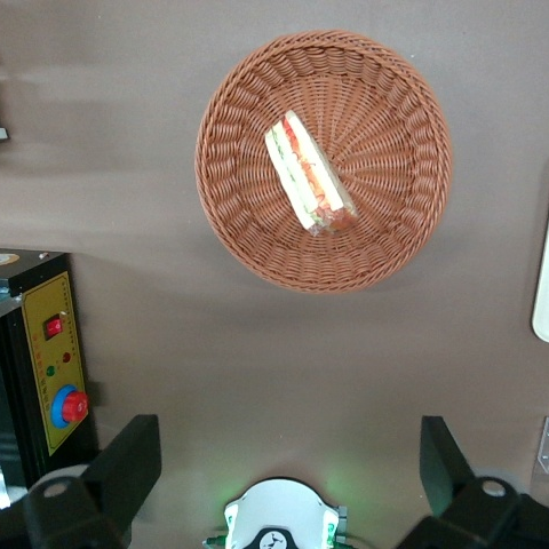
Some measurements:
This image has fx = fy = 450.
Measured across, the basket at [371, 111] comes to 28.8 centimetres.
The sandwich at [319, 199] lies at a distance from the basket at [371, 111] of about 14.9 centimetres.
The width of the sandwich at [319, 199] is 5.4 centimetres.
